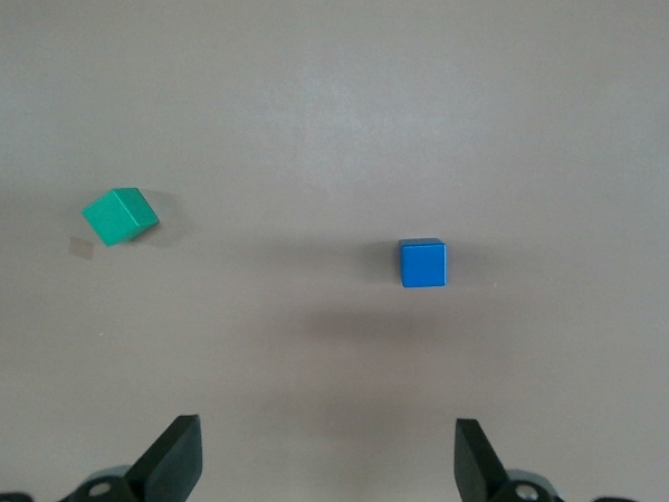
Query: To check whether a tray fits between them, you run a ruler from the blue cube seen at (423, 263) toward the green cube seen at (120, 216). Which way in the picture does it point, left or right?
Result: left
Query: Which way must the camera pan, left or right, for the green cube seen at (120, 216) to leave the frame without ever passing the middle?
Result: right
